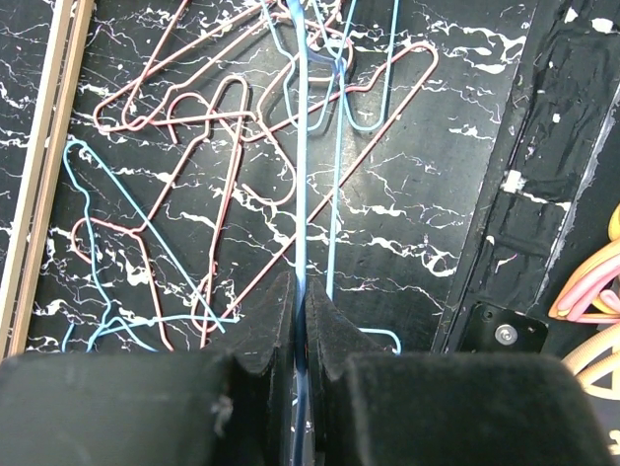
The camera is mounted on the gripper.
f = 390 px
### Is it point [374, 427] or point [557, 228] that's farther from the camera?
point [557, 228]

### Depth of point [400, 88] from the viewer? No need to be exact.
approx. 399 millimeters

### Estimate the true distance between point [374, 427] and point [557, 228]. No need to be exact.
approx. 414 millimeters

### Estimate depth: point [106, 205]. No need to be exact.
approx. 485 millimeters

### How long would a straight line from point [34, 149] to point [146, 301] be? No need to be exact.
approx. 226 millimeters

